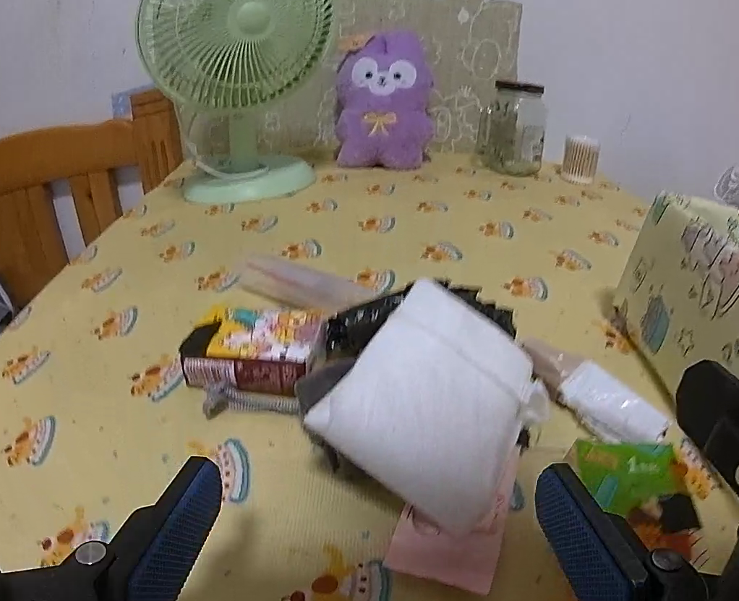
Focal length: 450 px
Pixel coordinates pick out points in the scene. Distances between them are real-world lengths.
The Euclidean distance from the spot at pixel (x=157, y=493) to the spot at pixel (x=580, y=343) measures 0.256 metres.
Of the spot at pixel (x=716, y=525) and the spot at pixel (x=559, y=19), the more remote from the camera is the spot at pixel (x=559, y=19).
From the viewpoint of this photo, the spot at pixel (x=442, y=217) is 0.449 metres away.
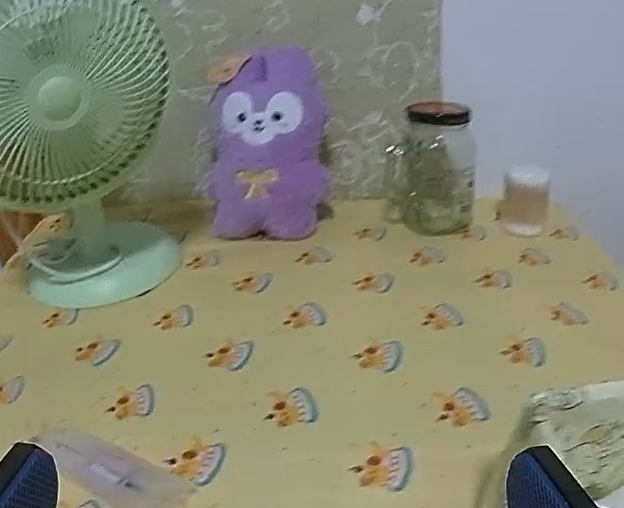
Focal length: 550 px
The Euclidean distance from the spot at pixel (x=612, y=295) to the spot at pixel (x=414, y=74) measures 0.355 metres.
Of the spot at pixel (x=165, y=417) and the spot at pixel (x=443, y=343), the more remote from the camera is the spot at pixel (x=443, y=343).
From the viewpoint of this photo, the spot at pixel (x=495, y=187) is 0.714 metres away.
